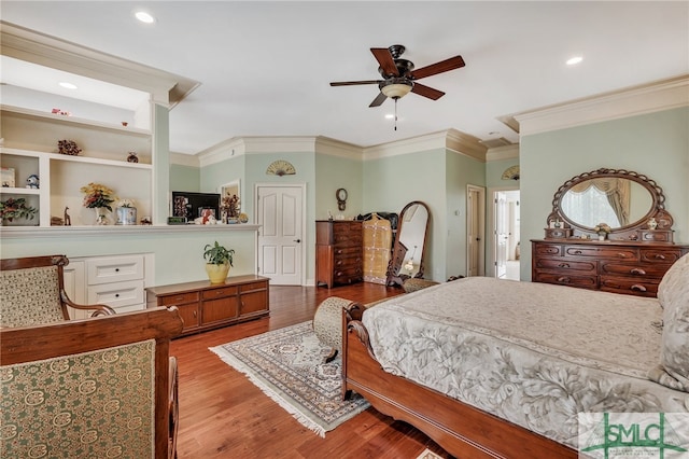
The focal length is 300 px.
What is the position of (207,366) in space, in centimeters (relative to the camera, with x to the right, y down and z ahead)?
(-123, 123, 270)

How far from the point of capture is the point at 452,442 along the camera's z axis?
1.54 metres

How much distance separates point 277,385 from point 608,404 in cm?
206

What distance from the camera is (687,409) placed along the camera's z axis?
0.97 meters

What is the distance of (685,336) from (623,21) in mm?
2756

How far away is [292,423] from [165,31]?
129 inches

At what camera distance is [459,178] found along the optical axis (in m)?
6.02

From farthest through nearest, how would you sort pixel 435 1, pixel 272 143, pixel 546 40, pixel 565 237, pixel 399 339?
1. pixel 272 143
2. pixel 565 237
3. pixel 546 40
4. pixel 435 1
5. pixel 399 339

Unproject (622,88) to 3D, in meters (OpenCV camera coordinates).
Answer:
(3.35, -1.69, 3.63)

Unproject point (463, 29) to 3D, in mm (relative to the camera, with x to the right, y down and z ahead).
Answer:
(1020, -1711, 2586)

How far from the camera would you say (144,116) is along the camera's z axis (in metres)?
3.65

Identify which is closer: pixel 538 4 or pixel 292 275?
pixel 538 4

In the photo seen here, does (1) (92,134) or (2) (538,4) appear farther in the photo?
(1) (92,134)

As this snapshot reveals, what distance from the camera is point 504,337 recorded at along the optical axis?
146cm

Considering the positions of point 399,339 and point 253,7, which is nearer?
point 399,339

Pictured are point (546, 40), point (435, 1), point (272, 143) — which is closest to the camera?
point (435, 1)

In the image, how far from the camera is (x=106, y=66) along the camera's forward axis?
3111 millimetres

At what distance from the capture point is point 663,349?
1.11 meters

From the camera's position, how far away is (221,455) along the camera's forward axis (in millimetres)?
1698

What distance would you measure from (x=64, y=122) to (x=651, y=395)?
4713 millimetres

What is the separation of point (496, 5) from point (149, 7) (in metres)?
2.65

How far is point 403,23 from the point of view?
8.18 feet

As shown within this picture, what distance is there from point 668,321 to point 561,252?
2981 millimetres
